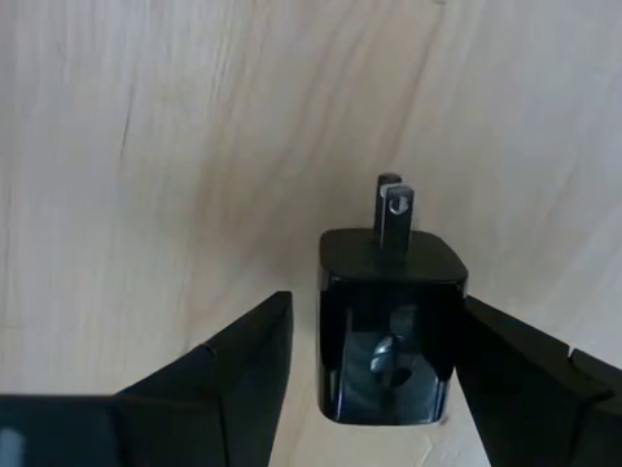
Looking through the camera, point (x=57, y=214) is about twelve centimetres away.
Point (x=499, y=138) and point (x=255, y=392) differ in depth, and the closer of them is point (x=255, y=392).
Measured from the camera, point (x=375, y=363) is nine centimetres away.
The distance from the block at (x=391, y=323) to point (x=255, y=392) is three centimetres.
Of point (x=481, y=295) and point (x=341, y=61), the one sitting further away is point (x=481, y=295).
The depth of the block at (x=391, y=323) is nine centimetres.
